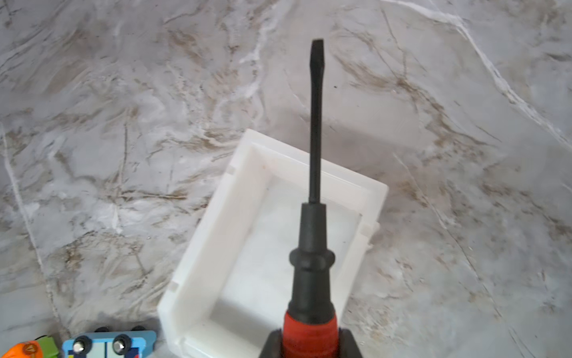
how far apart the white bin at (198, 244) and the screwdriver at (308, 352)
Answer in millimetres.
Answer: ~146 mm
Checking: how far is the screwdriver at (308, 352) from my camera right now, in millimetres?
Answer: ~77 mm
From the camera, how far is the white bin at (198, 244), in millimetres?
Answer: ~205 mm
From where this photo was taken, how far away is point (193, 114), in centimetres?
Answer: ~33.2 cm
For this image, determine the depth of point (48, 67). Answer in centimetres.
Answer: ~39.5 cm
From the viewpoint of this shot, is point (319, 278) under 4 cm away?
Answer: No
